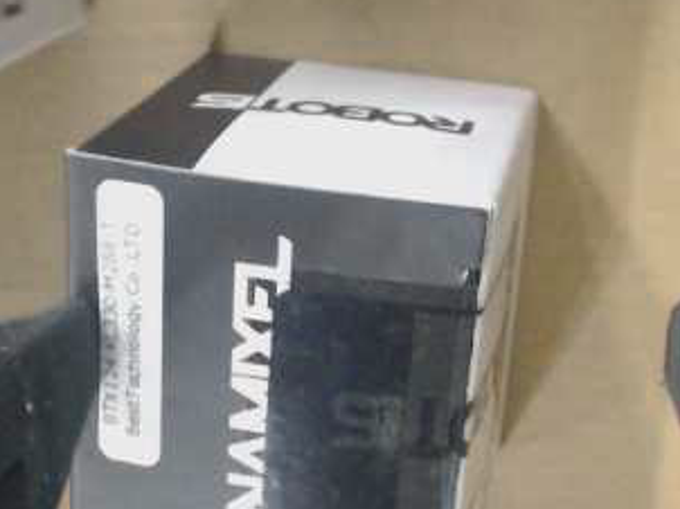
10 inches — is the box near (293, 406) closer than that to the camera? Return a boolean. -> True
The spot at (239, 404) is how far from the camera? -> 6 inches
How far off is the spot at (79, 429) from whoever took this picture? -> 6 inches
